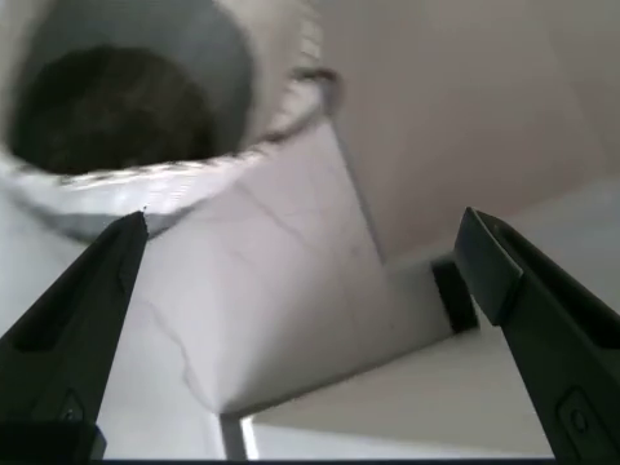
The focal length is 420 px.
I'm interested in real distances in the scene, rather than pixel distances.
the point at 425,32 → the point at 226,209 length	63.2 cm
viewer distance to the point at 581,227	91.3 cm
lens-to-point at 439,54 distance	99.7 cm
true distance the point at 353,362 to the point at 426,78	70.2 cm
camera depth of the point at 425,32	101.4 cm
